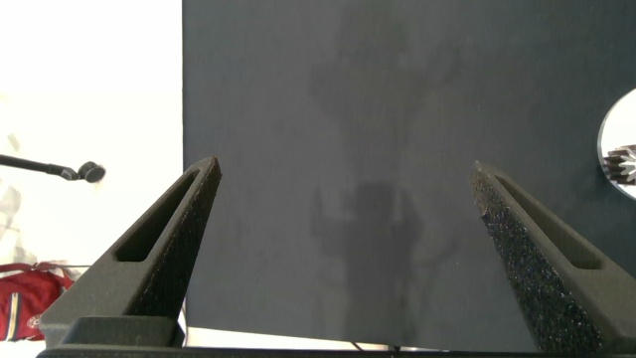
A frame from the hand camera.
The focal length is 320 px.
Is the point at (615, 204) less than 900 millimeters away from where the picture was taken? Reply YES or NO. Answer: YES
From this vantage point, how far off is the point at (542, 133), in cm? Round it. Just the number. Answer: 37
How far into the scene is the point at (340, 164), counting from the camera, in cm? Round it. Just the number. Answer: 41
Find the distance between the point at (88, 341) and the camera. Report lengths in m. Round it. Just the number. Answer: 0.06
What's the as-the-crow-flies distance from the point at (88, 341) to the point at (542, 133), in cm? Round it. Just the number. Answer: 44
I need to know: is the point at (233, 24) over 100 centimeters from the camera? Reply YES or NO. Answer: NO
